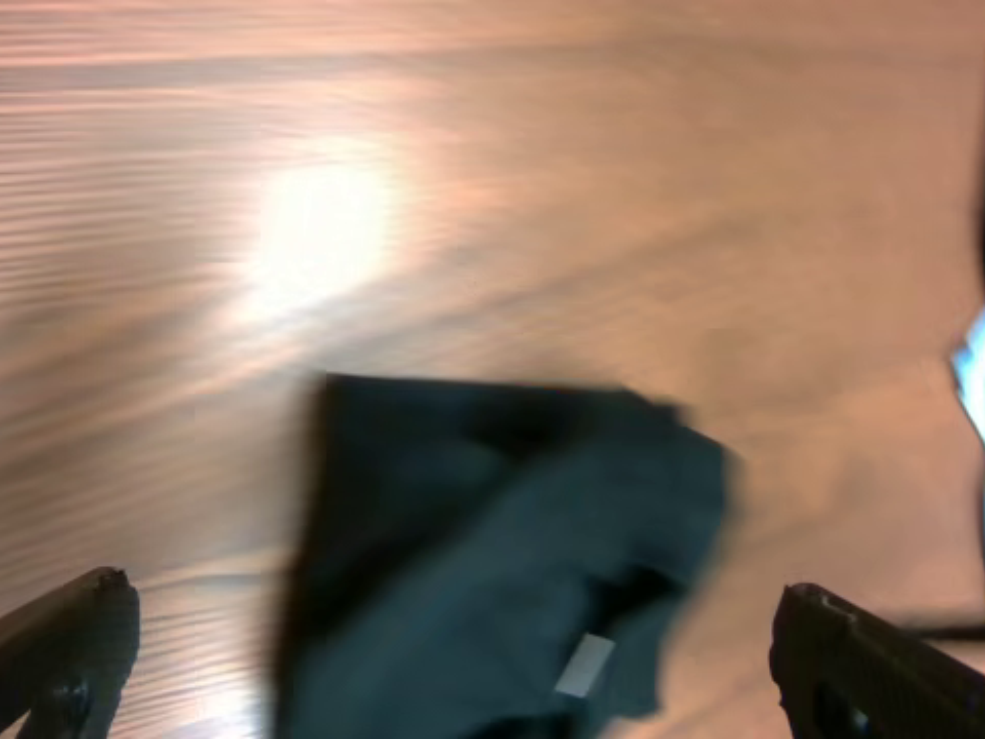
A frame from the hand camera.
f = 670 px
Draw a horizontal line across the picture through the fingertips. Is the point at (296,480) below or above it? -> above
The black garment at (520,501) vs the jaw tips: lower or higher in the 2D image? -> higher
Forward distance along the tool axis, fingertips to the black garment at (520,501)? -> 18.4 cm
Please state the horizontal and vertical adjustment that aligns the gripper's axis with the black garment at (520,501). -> 2.9 cm to the right / 12.1 cm down
